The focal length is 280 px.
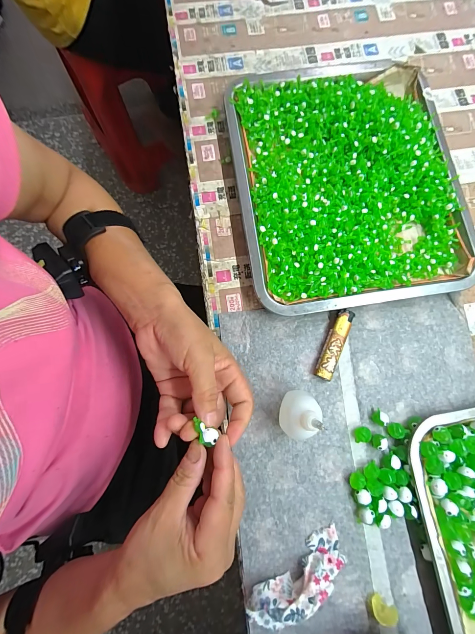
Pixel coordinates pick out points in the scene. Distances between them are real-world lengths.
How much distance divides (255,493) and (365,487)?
111 mm

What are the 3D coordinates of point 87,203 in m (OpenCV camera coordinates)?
(-0.151, -0.115, 0.307)

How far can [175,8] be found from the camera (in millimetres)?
428

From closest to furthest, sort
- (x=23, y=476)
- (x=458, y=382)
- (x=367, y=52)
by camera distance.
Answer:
(x=23, y=476), (x=458, y=382), (x=367, y=52)

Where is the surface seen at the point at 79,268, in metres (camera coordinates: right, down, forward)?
(-0.157, -0.048, 0.299)

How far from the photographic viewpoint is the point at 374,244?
313mm

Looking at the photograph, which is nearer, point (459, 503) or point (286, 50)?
point (459, 503)

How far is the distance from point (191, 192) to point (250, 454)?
0.310 meters

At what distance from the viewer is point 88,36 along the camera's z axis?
0.760m

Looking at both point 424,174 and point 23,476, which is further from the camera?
point 424,174

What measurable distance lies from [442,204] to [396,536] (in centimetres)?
36.3

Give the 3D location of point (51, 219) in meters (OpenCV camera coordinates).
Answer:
(-0.185, -0.097, 0.304)

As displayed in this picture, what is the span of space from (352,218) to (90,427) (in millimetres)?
368

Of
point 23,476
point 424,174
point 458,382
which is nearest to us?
point 23,476

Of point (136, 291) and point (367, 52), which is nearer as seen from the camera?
point (136, 291)

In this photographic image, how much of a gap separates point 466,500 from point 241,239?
13.87 inches

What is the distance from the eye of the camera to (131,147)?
1.076m

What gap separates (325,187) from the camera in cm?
33.4

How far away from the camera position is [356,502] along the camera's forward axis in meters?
0.269

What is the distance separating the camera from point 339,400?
29.0 cm

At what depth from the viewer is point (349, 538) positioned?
0.859 ft

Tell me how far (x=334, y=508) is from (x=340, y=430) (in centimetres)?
7.6

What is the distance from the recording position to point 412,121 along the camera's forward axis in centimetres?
32.1
